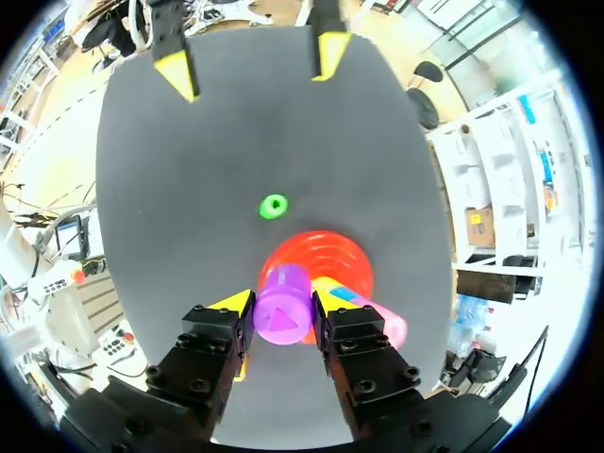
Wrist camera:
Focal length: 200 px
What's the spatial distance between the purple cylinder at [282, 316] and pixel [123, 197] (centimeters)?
roughly 30.3 cm
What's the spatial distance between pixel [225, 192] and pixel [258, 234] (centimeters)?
roughly 7.4 cm
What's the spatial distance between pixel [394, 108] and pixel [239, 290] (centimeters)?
roughly 46.3 cm
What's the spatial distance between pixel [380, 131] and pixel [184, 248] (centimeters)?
roughly 39.1 cm
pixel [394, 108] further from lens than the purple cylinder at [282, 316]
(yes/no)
yes
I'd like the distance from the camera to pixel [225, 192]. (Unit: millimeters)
roughly 263 mm
